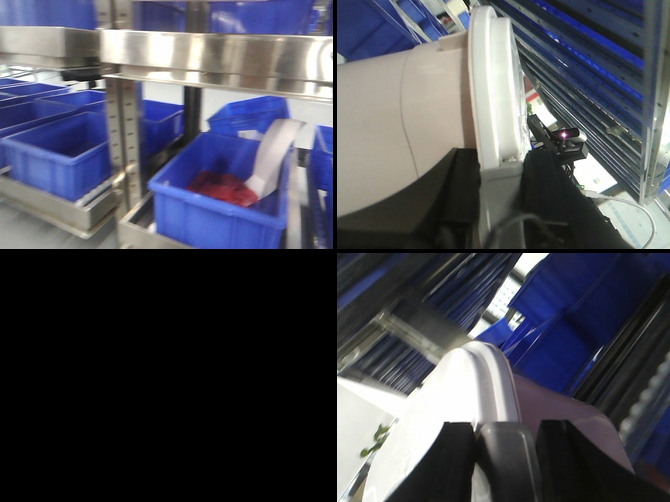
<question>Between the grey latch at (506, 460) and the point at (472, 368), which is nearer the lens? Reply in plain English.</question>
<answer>It's the grey latch at (506, 460).</answer>
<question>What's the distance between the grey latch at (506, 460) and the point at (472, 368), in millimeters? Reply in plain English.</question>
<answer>About 74 millimeters, straight-line.</answer>
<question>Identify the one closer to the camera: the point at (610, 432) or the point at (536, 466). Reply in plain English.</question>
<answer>The point at (536, 466) is nearer the lens.</answer>
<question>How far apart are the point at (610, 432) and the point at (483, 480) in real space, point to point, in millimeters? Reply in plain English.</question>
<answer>About 168 millimeters, straight-line.</answer>
